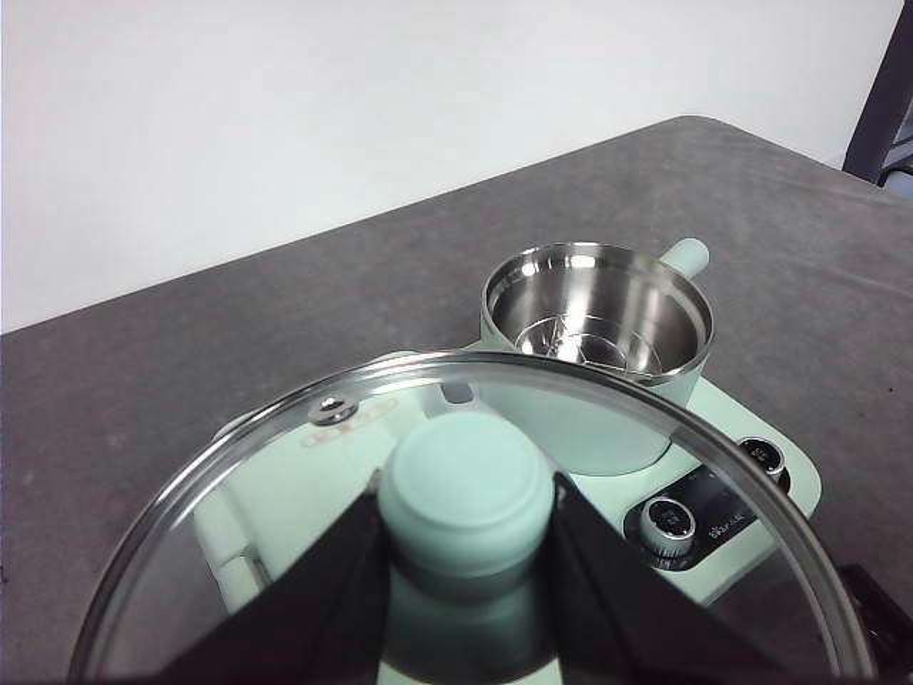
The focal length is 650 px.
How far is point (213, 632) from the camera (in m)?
0.07
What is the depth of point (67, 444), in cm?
52.7
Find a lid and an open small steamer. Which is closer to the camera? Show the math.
Lid: at (284, 470), depth ~ 17.5 cm
Open small steamer: at (601, 321), depth ~ 51.3 cm
Depths: 17.5 < 51.3
Closer to the camera: lid
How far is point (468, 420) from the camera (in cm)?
12.0
